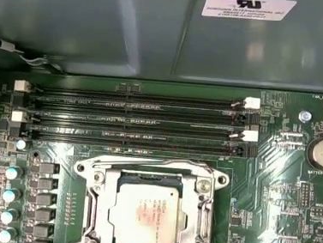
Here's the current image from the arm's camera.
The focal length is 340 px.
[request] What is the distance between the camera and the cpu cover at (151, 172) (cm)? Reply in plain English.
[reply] The camera is 22.0 centimeters from the cpu cover at (151, 172).
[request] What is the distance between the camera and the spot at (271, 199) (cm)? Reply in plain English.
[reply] The camera is 22.7 centimeters from the spot at (271, 199).
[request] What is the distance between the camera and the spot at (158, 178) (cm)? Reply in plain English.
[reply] The camera is 22.3 centimeters from the spot at (158, 178).
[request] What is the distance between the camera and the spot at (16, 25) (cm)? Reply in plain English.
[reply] The camera is 16.2 centimeters from the spot at (16, 25).
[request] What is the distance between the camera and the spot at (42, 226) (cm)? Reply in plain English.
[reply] The camera is 21.4 centimeters from the spot at (42, 226).
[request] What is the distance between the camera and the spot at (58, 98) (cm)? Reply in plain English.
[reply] The camera is 22.8 centimeters from the spot at (58, 98).
